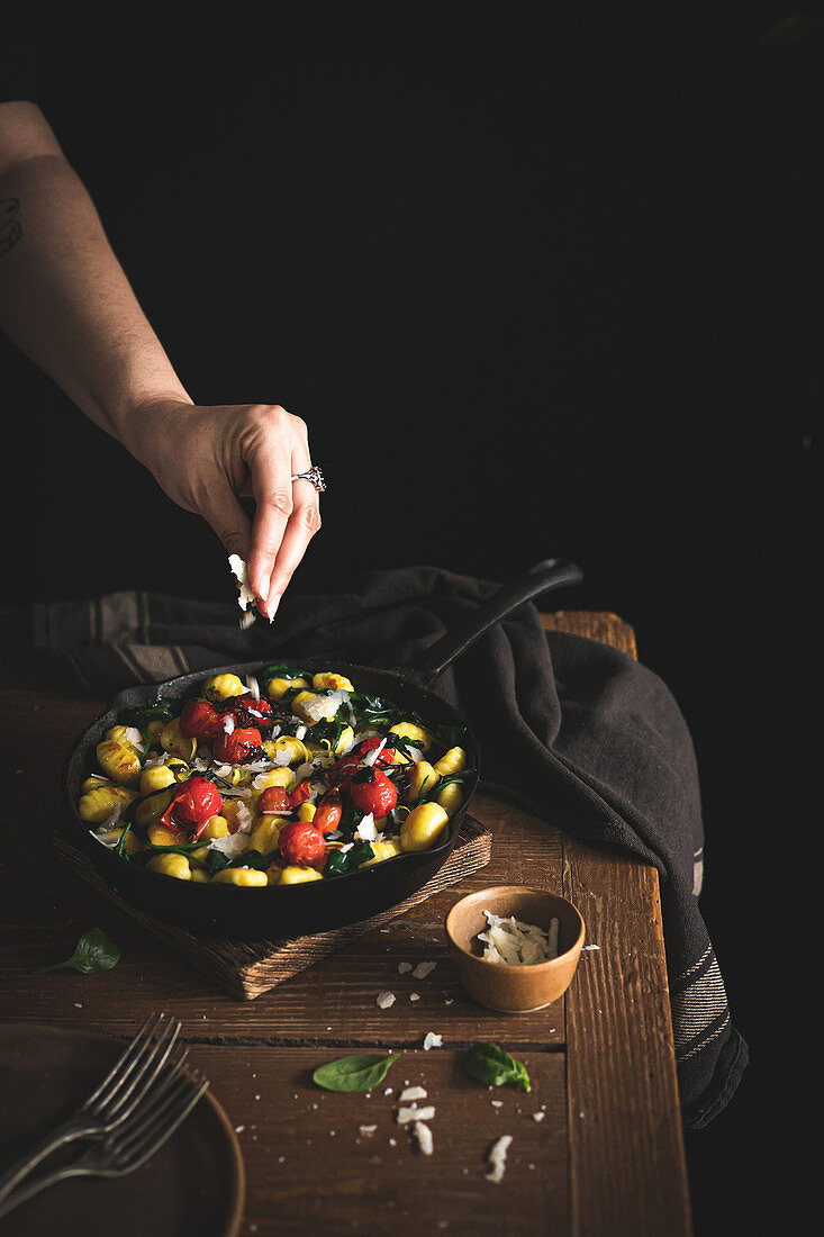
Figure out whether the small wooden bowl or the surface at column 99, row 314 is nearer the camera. In the depth comparison of the surface at column 99, row 314 and the small wooden bowl, the closer one is the small wooden bowl.
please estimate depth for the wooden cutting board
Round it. Relative to the camera, the wooden cutting board sits at a depth of 99 centimeters.
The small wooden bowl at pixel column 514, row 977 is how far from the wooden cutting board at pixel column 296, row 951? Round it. The small wooden bowl at pixel column 514, row 977 lies at a distance from the wooden cutting board at pixel column 296, row 951 of about 14 centimeters.
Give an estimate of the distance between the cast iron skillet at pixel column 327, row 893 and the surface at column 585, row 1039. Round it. In the real scene, the cast iron skillet at pixel column 327, row 893 and the surface at column 585, row 1039 are separated by 17 centimeters, point to point.
